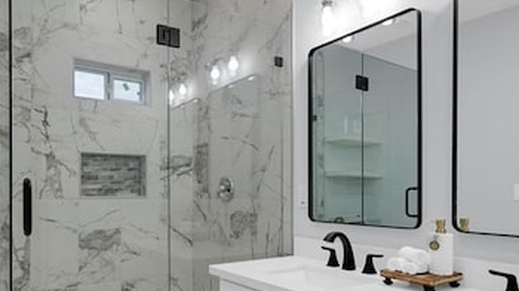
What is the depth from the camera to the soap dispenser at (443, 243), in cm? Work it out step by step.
Opposite edges: (441, 218), (441, 276)
True span across the view ≈ 21.1 cm
Span in the image = 276 - 218 = 58 px
Focal length ≈ 420 px
Depth = focal length × true span / span in the image = 420 × 21.1 / 58 = 152.8 cm
